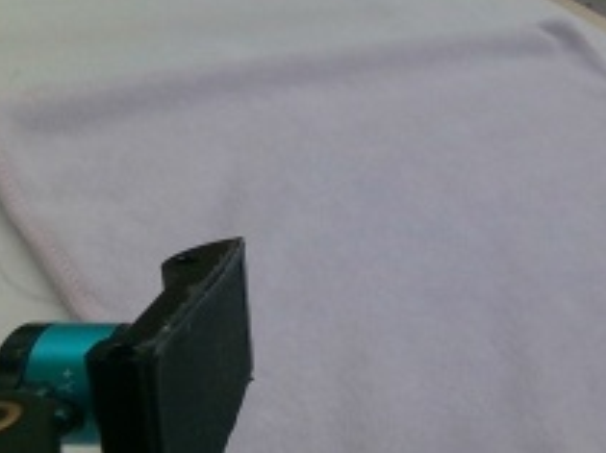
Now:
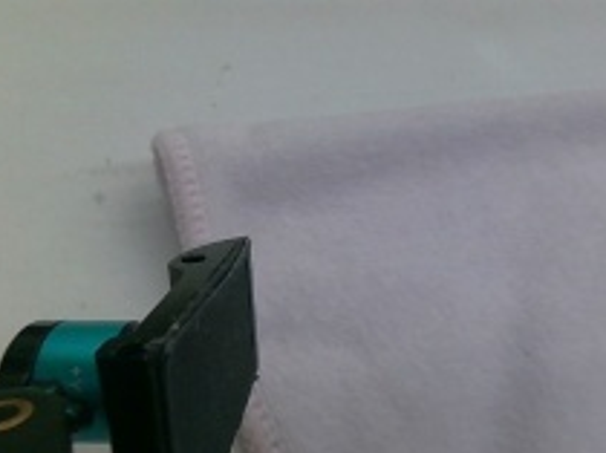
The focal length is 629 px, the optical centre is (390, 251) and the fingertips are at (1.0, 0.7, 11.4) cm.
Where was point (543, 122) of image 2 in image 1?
[257, 73]
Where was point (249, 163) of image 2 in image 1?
[31, 115]
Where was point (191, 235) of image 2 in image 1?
[1, 181]
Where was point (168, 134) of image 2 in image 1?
out of view
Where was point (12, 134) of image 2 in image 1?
out of view
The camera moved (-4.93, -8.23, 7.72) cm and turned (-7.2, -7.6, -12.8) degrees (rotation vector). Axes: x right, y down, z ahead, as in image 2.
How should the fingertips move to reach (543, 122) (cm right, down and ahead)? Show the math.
In image 1: (257, 73)
Lens distortion: small
Without the rotation = (257, 73) rotated by (7.2, 7.6, 12.8) degrees = (390, -29)
Shift in x = 390 - 543 = -153 px
Pixels from centre = 390 - 390 = 0 px
Depth = (focal length × move right - pixels from centre × move ahead) / shift = (629 × (-4.93) - 0 × 7.72) / (-153) = (-3100.97 - 0) / (-153) = -3100.97 / (-153) = 20.3 cm
Right of the camera = (x - centre x) × depth / focal length = (543 - 390) × 20.3 / 629 = 4.9 cm
Down from the camera = (y - centre y) × depth / focal length = (122 - 251) × 20.3 / 629 = -4.2 cm
Offset = (right, down, depth) - fingertips = (4.9, -4.2, 20.3) - (1.0, 0.7, 11.4) = (3.9, -4.9, 8.9) cm
Between the fingers? no
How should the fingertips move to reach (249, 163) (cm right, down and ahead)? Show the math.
In image 1: (31, 115)
Lens distortion: small
Without the rotation = (31, 115) rotated by (7.2, 7.6, 12.8) degrees = (167, -26)
Shift in y = -26 - 163 = -189 px
Pixels from centre = -26 - 251 = -277 px
Depth = (focal length × move down - pixels from centre × move ahead) / shift = (629 × (-8.23) - (-277) × 7.72) / (-189) = (-5176.67 - (-2138.44)) / (-189) = -3038.23 / (-189) = 16.1 cm
Right of the camera = (x - centre x) × depth / focal length = (249 - 390) × 16.1 / 629 = -3.6 cm
Down from the camera = (y - centre y) × depth / focal length = (163 - 251) × 16.1 / 629 = -2.3 cm
Offset = (right, down, depth) - fingertips = (-3.6, -2.3, 16.1) - (1.0, 0.7, 11.4) = (-4.6, -3.0, 4.7) cm
Between the fingers? no
